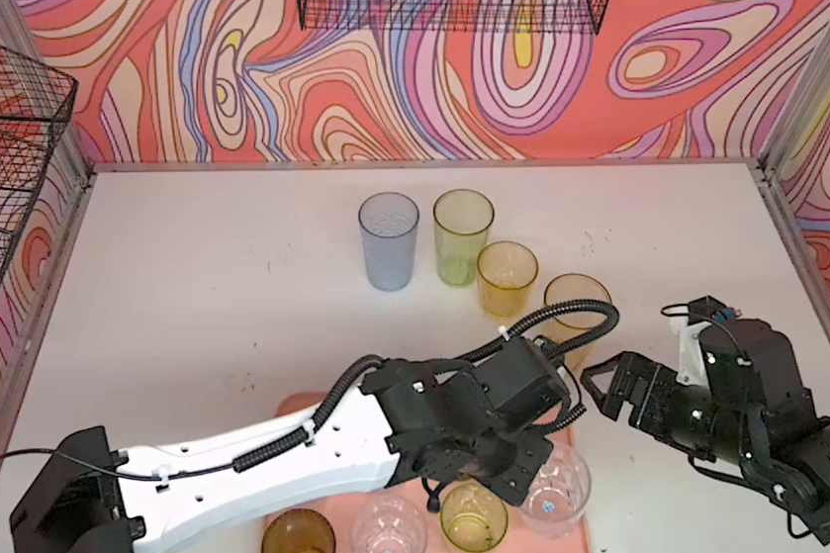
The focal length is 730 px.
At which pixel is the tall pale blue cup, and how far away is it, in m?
(388, 220), 1.043 m
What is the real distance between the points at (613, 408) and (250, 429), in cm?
37.0
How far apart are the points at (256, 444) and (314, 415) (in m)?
0.043
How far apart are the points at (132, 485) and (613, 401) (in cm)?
44.7
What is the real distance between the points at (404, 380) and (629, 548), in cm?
47.9
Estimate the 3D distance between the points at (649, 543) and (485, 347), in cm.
42.8
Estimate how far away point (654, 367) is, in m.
0.682
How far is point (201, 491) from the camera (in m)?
0.444
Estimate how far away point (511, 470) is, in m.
0.660
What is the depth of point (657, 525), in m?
0.851
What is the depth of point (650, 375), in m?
0.682
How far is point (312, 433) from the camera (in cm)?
47.7
